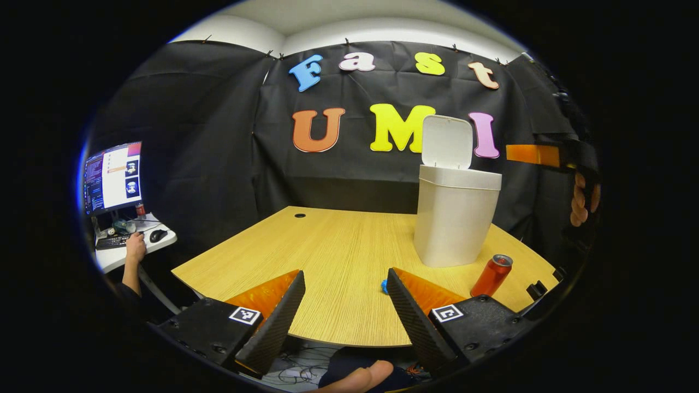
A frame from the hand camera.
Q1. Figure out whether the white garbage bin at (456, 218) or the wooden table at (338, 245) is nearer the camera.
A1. the white garbage bin

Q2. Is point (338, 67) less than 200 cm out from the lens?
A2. yep

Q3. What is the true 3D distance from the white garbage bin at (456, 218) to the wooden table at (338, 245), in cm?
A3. approx. 31 cm

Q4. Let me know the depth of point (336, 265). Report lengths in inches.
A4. approx. 15 in

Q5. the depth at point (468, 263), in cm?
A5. approx. 34 cm

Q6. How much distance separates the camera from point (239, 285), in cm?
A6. approx. 26 cm

